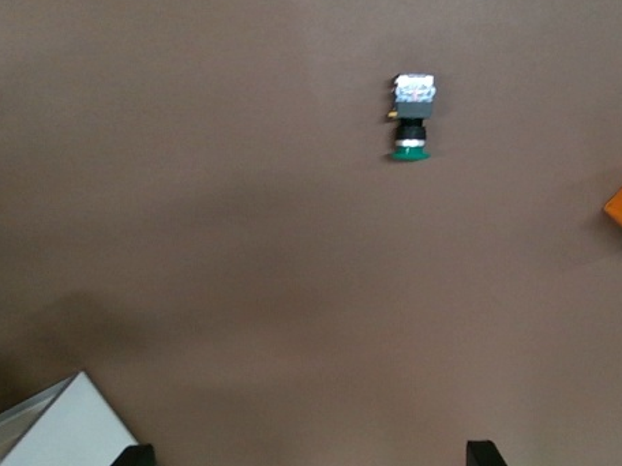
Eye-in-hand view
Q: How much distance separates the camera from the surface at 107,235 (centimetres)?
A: Somewhere near 55.3cm.
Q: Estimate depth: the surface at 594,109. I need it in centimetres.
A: I'd estimate 50.7cm.
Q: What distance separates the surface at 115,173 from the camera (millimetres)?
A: The camera is 537mm from the surface at 115,173.
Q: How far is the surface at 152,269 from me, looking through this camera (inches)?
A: Approximately 22.1in.
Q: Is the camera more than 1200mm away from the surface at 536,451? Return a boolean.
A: false
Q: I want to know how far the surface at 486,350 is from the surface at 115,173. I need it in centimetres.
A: It's about 43.6cm.
